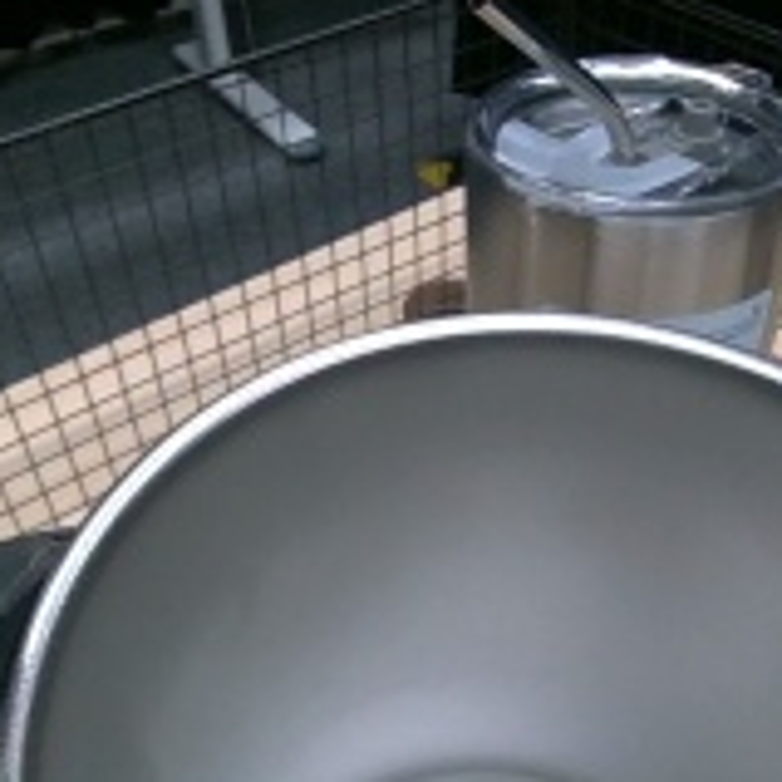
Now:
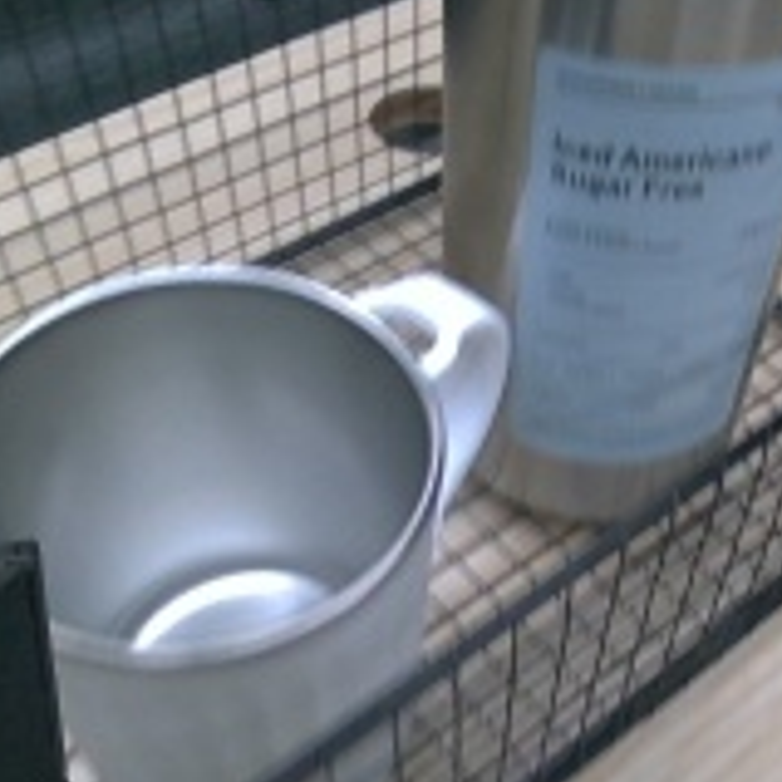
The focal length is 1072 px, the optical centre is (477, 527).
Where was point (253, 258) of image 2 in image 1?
hidden
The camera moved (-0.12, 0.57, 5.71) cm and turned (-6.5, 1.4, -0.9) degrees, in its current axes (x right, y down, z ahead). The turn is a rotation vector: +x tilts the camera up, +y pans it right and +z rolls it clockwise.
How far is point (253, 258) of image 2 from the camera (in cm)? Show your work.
Same point in image 1: hidden, so can't triangulate
Depth by eye ≈ 37.0 cm
